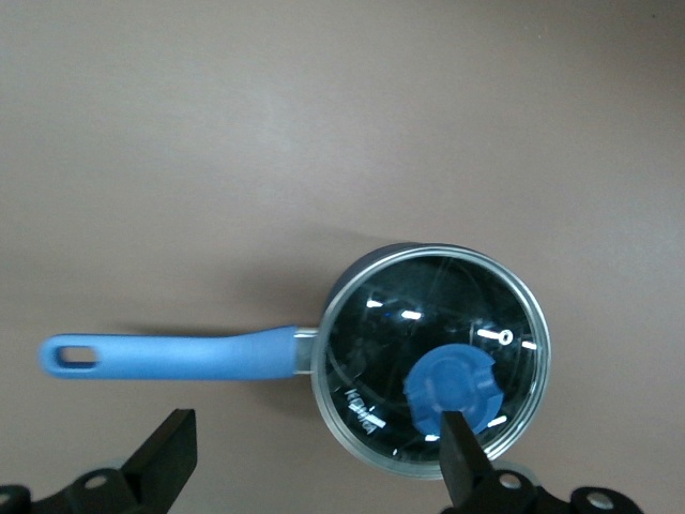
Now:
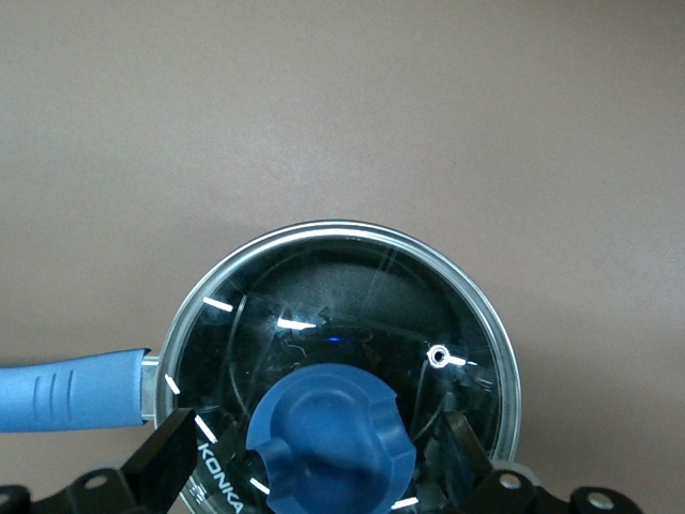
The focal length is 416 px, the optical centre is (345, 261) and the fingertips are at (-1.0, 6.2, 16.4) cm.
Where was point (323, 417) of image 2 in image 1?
[446, 375]
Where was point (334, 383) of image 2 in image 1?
[454, 355]
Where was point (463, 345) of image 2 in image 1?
[522, 328]
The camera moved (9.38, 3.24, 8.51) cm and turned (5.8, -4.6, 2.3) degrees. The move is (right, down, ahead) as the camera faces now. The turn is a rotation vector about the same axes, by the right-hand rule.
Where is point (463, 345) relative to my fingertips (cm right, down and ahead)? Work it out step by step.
Same point in image 1: (522, 328)
Lens distortion: small
Corrected for the turn = (522, 328) rotated by (-5.8, 4.6, -2.3) degrees = (571, 367)
Disparity in x = 571 − 463 = 108 px
Pixels from centre = 571 − 345 = 226 px
Depth = (focal length × move right − pixels from centre × move ahead) / disparity = (416 × 9.38 − 226 × 8.51) / 108 = (3902.08 − 1923.26) / 108 = 1978.82 / 108 = 18.3 cm
Right of the camera = (x − centre x) × depth / focal length = (463 − 345) × 18.3 / 416 = 5.2 cm
Down from the camera = (y − centre y) × depth / focal length = (345 − 261) × 18.3 / 416 = 3.7 cm
Offset = (right, down, depth) − fingertips = (5.2, 3.7, 18.3) − (-1.0, 6.2, 16.4) = (6.2, -2.5, 1.9) cm
Between the fingers? no
